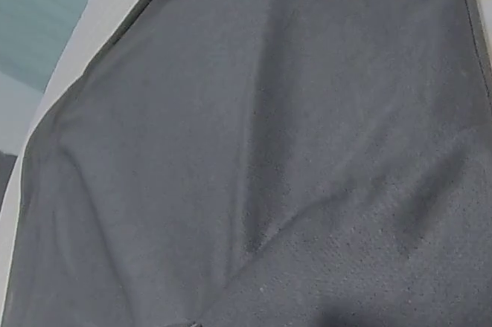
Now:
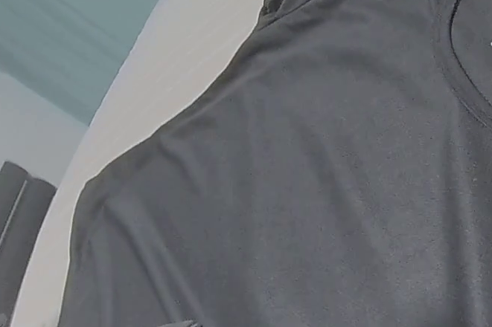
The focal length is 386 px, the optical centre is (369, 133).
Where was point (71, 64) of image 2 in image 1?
[29, 37]
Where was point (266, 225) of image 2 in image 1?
[155, 127]
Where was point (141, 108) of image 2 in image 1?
[84, 60]
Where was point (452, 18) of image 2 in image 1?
out of view
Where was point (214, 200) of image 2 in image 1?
[124, 118]
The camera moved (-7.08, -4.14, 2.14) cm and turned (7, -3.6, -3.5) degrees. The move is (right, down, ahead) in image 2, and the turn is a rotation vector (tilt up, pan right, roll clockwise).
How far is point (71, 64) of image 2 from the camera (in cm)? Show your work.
Same point in image 1: (29, 37)
Lens distortion: too large to triangulate
Estimated depth ≈ 184.3 cm
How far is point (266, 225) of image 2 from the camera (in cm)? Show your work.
Same point in image 1: (155, 127)
Lens distortion: too large to triangulate
Estimated depth ≈ 24.3 cm
